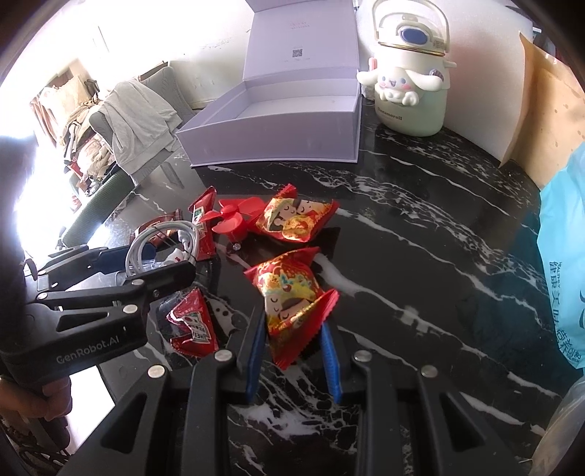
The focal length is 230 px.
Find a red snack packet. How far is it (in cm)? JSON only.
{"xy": [297, 306], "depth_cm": 11.3}
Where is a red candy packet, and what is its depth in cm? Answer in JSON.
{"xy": [204, 204], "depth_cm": 19.9}
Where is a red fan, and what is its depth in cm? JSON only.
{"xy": [234, 225], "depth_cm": 15.6}
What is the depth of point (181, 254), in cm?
16.5
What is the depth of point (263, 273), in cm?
12.0
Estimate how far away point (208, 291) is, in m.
0.168
